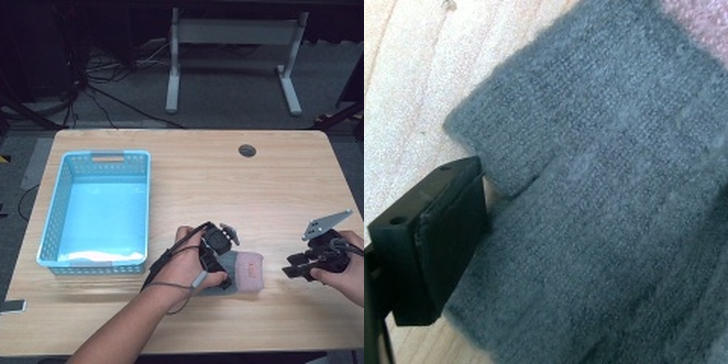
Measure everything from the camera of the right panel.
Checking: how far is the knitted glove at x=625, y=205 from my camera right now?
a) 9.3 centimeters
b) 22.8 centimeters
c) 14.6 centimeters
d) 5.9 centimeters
a) 9.3 centimeters
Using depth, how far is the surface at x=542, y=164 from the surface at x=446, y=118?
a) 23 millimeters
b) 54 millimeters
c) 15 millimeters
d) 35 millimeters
d) 35 millimeters
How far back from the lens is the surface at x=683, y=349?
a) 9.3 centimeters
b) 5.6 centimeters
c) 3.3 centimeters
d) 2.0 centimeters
a) 9.3 centimeters
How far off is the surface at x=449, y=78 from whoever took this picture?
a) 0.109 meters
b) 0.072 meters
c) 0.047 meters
a) 0.109 meters
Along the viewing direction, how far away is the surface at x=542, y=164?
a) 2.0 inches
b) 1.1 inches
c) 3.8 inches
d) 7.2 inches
c) 3.8 inches
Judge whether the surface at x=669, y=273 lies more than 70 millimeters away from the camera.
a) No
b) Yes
b) Yes
